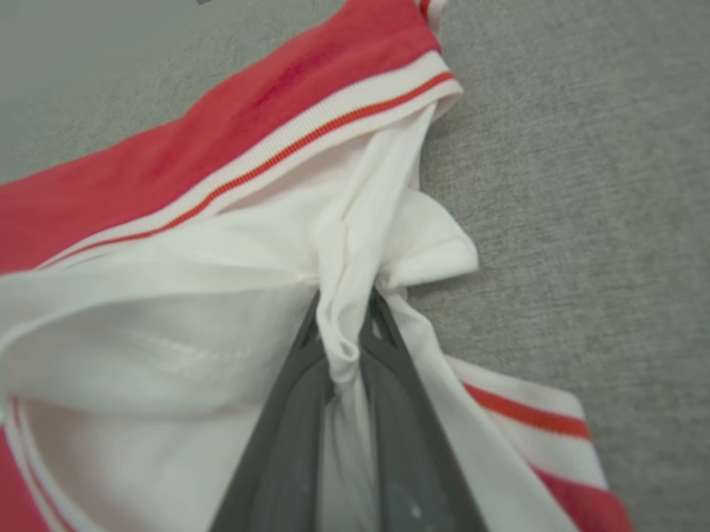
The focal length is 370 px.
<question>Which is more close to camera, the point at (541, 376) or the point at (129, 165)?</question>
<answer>point at (541, 376)</answer>
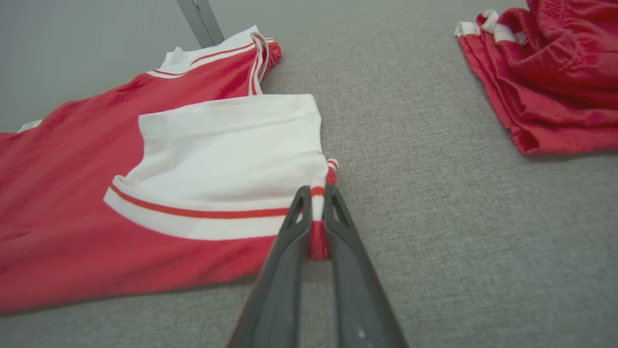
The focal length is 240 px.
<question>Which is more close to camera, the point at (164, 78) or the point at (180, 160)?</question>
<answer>point at (180, 160)</answer>
